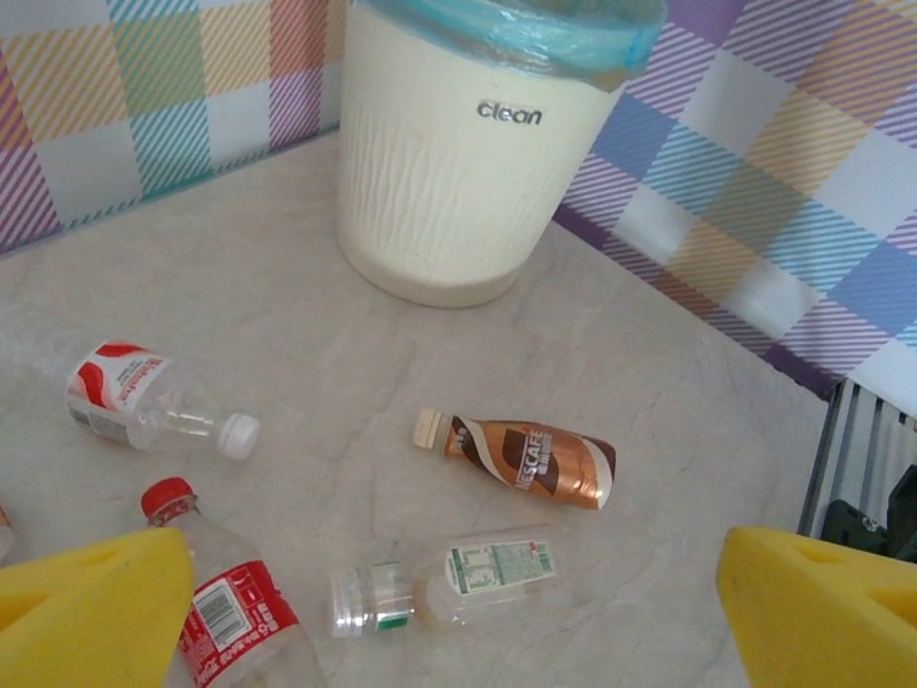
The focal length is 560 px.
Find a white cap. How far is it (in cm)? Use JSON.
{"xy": [237, 440], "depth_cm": 39.7}
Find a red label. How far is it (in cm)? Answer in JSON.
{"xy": [239, 608], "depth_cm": 31.2}
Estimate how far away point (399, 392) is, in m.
0.512
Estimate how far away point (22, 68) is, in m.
0.443
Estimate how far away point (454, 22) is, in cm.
36.6
